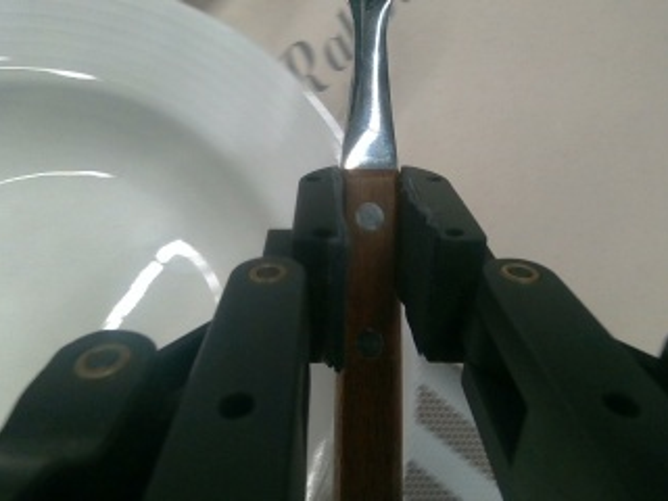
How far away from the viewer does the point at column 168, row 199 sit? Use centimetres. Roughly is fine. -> 15 centimetres
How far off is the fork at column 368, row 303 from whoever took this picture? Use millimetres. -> 99 millimetres
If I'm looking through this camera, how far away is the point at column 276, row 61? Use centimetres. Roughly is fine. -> 13 centimetres
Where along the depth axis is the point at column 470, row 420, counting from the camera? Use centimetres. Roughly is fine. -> 16 centimetres
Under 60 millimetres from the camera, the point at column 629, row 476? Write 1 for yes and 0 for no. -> 1
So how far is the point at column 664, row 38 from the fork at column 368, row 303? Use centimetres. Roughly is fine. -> 19 centimetres
